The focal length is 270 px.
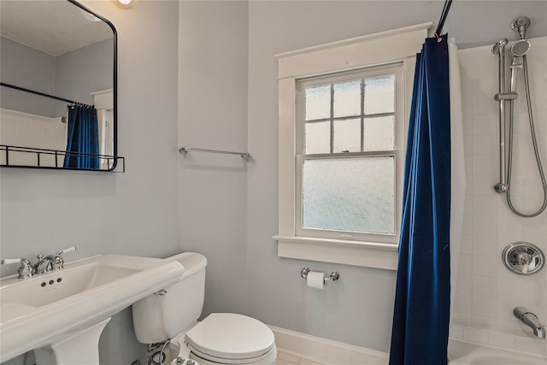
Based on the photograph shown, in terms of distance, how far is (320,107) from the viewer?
1.82m

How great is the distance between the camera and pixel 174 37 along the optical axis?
1801 mm

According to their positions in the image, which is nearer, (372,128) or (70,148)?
(70,148)

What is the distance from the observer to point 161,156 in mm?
1708

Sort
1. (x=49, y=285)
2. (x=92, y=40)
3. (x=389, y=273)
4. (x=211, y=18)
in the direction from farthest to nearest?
(x=211, y=18), (x=389, y=273), (x=92, y=40), (x=49, y=285)

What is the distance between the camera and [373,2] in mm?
1644

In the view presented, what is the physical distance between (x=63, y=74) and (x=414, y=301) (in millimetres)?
1940

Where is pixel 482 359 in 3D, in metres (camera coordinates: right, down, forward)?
(1.04, 0.88, 1.36)

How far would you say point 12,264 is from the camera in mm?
1041

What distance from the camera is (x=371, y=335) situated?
1647mm

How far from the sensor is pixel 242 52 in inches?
77.0

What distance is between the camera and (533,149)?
1.34 metres

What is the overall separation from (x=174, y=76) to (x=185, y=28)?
1.14 feet

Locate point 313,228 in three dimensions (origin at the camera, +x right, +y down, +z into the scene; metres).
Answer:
(0.27, 0.31, 1.83)

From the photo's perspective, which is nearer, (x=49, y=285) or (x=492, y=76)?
(x=49, y=285)

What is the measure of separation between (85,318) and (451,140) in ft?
5.39

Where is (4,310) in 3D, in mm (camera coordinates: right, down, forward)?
(-753, 359, 763)

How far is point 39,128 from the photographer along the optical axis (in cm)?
110

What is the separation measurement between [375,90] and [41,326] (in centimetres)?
183

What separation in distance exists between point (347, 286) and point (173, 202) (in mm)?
1247

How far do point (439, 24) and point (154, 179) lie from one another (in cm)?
171

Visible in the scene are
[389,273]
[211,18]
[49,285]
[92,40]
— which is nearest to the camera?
[49,285]

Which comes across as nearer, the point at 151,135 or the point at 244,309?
the point at 151,135
